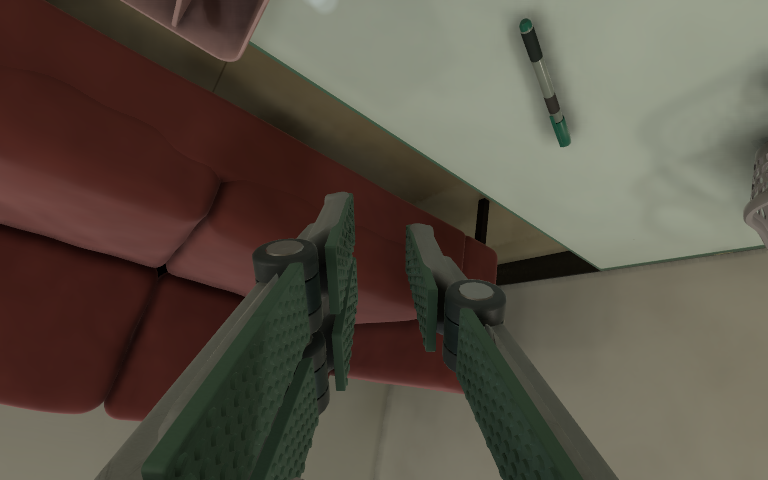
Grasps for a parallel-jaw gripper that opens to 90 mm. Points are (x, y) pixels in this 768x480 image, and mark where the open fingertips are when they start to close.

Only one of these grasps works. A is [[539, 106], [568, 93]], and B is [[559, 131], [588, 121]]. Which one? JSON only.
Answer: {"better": "A", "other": "off_balance"}

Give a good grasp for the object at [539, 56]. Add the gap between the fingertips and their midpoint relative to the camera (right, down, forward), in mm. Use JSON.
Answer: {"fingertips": [[529, 90], [568, 79]], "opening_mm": 31, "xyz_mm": [139, -131, 322]}

